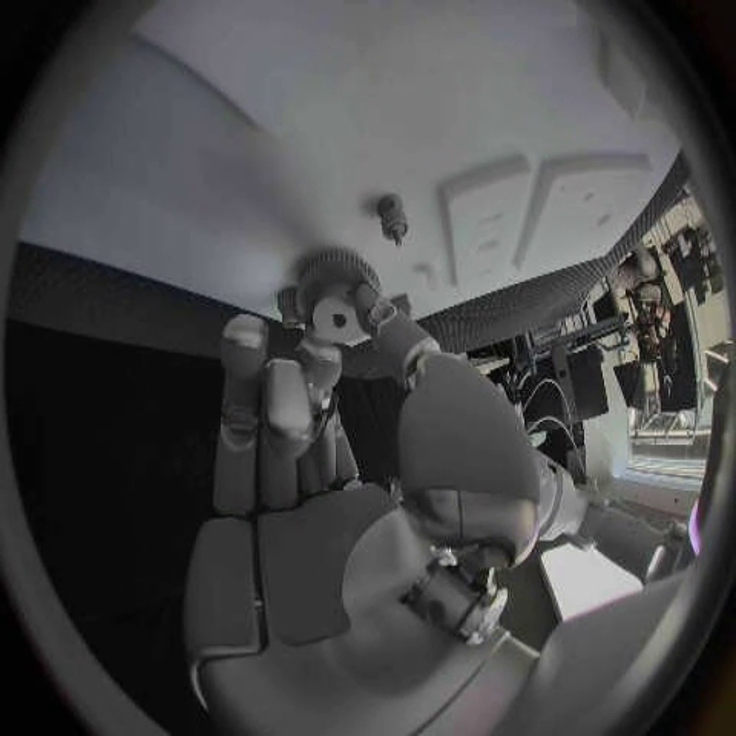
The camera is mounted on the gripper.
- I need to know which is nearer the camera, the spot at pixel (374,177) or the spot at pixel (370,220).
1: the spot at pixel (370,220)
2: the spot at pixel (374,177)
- 2
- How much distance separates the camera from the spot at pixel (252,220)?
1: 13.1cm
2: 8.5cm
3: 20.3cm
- 2
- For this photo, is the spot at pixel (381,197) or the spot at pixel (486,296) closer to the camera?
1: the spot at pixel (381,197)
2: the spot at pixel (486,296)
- 1
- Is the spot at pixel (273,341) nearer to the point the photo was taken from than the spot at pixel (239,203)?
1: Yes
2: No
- 2
